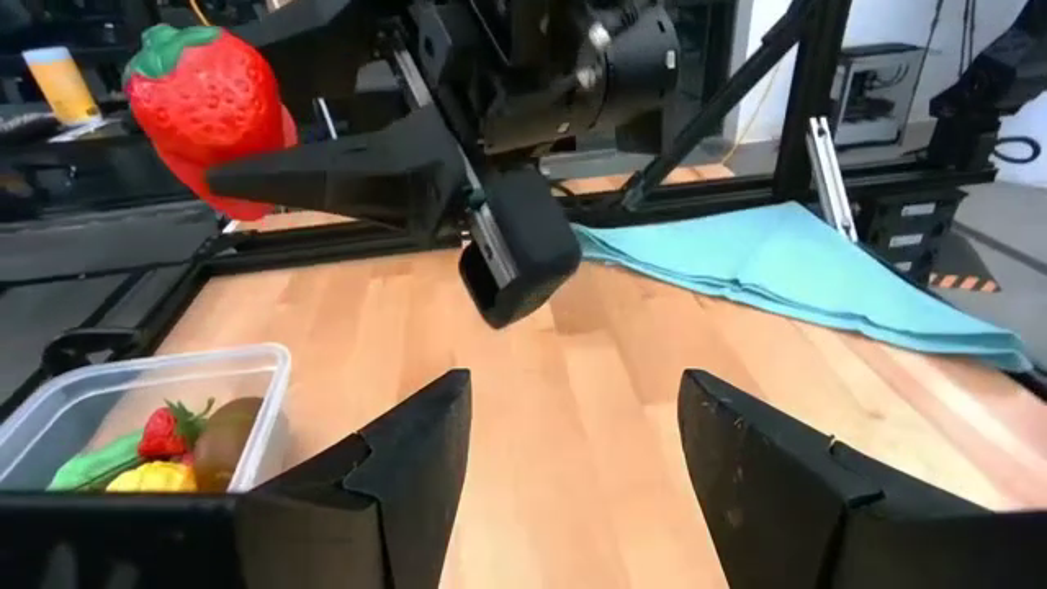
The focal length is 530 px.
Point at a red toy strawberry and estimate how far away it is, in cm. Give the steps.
Pixel: (202, 90)
Endpoints: (165, 164), (266, 63)
Size in the image = sqrt((266 - 165)^2 + (164 - 63)^2) = 143 px
True size ≈ 4.4 cm
Depth = focal length * true size / size in the image = 530 * 4.4 / 143 = 16.3 cm
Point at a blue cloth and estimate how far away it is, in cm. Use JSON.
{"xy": [764, 259], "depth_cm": 54.8}
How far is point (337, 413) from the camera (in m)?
0.416
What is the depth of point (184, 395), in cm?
38.4
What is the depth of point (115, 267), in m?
2.433
